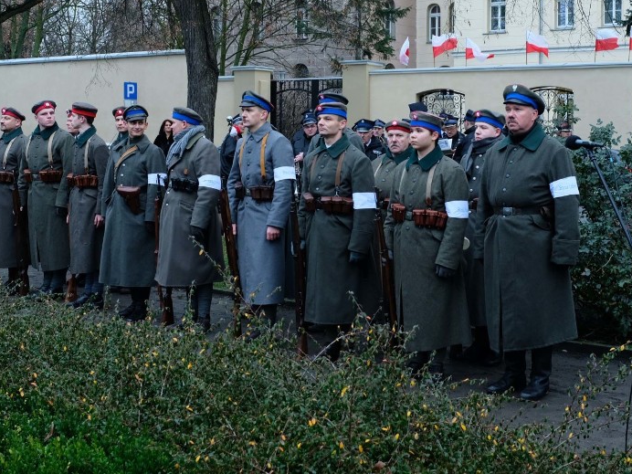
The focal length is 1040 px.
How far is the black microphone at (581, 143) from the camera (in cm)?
571.5
